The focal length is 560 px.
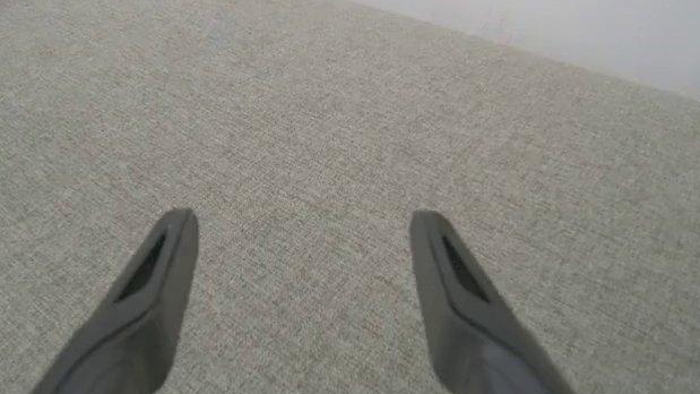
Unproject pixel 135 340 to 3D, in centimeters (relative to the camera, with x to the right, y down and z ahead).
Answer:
(-3.1, 2.1, 8.1)

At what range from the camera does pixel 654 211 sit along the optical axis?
21.8 centimetres

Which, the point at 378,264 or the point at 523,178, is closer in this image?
the point at 378,264

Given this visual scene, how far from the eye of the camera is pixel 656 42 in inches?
15.41

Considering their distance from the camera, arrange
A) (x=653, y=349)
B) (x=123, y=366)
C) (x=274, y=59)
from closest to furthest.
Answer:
(x=123, y=366)
(x=653, y=349)
(x=274, y=59)

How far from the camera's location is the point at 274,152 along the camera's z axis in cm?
23.4

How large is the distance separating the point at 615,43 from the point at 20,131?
0.385m

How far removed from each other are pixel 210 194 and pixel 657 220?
165mm

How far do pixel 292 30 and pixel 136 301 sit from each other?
10.44 inches

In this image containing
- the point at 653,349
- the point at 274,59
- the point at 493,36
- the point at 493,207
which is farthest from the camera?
the point at 493,36

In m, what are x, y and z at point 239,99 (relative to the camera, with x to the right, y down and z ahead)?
(-0.053, -0.047, 0.262)

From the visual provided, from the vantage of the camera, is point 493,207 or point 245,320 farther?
point 493,207

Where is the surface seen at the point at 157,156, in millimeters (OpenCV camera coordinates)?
(-81, -17, 229)

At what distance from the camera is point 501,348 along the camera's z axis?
0.083 m

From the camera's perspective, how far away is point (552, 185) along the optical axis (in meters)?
0.226

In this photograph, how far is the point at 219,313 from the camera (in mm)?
177

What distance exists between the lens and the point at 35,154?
9.05 inches

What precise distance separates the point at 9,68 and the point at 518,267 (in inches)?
10.64

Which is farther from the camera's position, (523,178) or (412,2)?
(412,2)

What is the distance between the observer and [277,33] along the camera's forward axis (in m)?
0.318

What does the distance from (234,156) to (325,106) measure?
0.054 metres

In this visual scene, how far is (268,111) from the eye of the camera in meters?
0.256

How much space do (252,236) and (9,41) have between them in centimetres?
22.1
